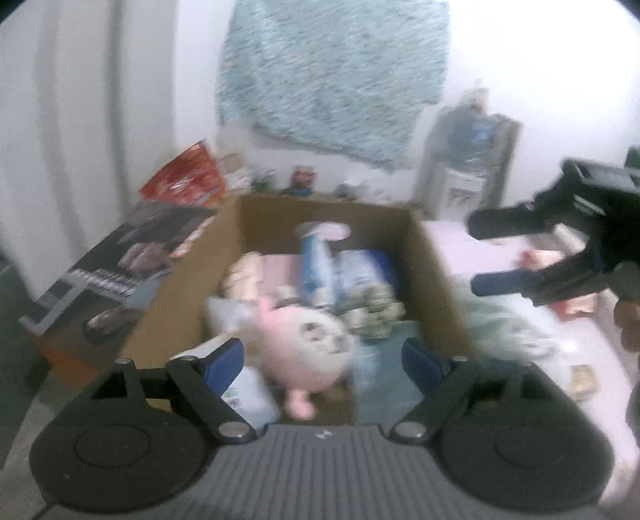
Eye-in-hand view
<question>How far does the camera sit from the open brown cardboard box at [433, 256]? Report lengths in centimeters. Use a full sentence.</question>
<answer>The distance between the lens and the open brown cardboard box at [433, 256] is 32.7cm.</answer>
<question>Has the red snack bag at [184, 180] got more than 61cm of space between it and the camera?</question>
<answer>Yes.</answer>
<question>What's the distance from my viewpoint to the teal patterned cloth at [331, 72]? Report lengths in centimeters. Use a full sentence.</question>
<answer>Along the camera's viewing axis, the teal patterned cloth at [331, 72] is 145.1cm out.</answer>
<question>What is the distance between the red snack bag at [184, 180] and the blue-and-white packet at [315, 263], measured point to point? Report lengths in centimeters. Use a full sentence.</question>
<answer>The 3D distance between the red snack bag at [184, 180] and the blue-and-white packet at [315, 263] comes to 115.6cm.</answer>
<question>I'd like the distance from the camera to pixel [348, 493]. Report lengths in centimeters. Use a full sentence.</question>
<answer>The distance from the camera to pixel [348, 493] comes out to 4.4cm.</answer>
